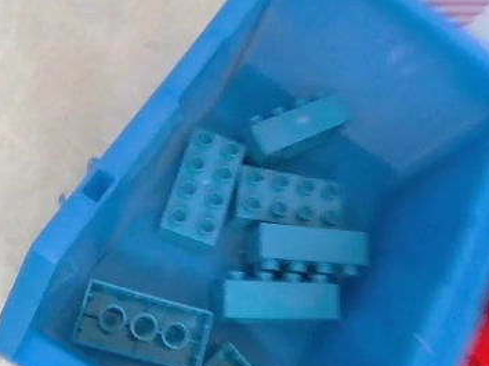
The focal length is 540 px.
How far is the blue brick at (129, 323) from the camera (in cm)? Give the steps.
True span ≈ 6.4 cm
Endpoints: (81, 310), (204, 344)
Apparent span = √((204 − 81)² + (344 − 310)²) = 128 px
Distance = focal length × true span / apparent span = 540 × 6.4 / 128 = 27.0 cm
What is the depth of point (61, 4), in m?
0.330
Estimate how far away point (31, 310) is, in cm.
19.8
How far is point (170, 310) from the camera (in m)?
0.278
